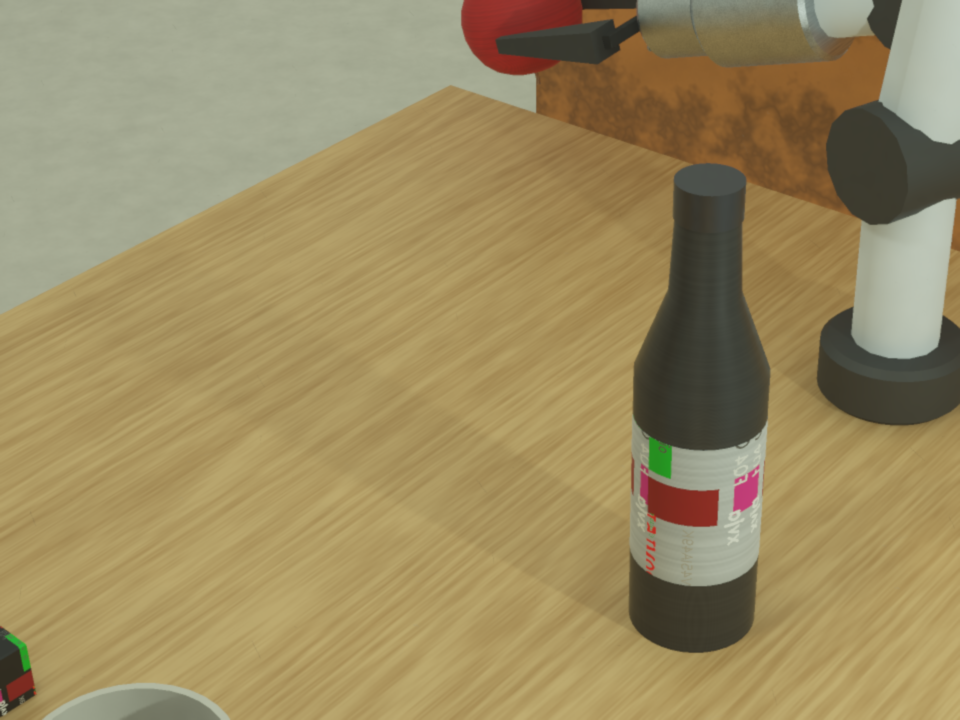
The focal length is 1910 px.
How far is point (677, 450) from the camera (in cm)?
83.0
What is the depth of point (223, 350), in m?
1.124
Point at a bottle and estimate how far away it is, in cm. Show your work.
Location: (699, 431)
Opposite edges: (633, 404), (767, 411)
Size in the image = √((767 − 633)² + (411 − 404)²) = 134 px
True size ≈ 5.8 cm
Depth = focal length × true size ÷ size in the image = 1910 × 5.8 ÷ 134 = 82.7 cm
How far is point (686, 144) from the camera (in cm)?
146.5
